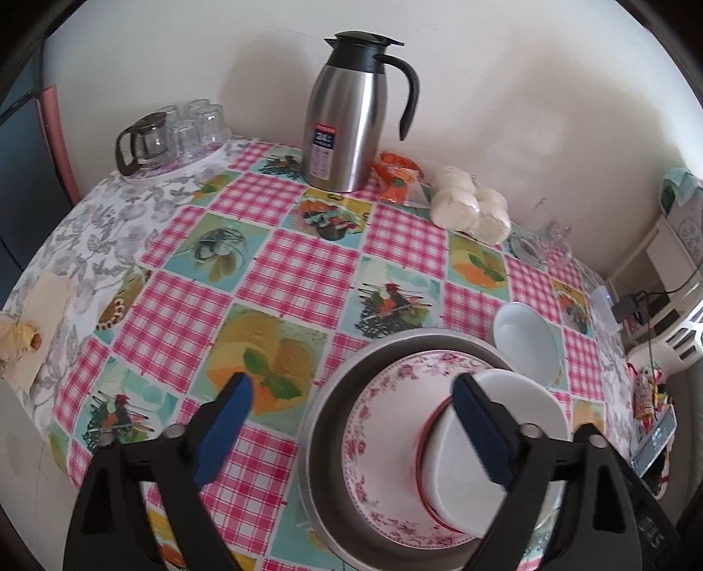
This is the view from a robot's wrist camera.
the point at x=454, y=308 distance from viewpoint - 33.8cm
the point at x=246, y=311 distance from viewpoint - 28.5cm
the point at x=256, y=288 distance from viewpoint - 30.4cm
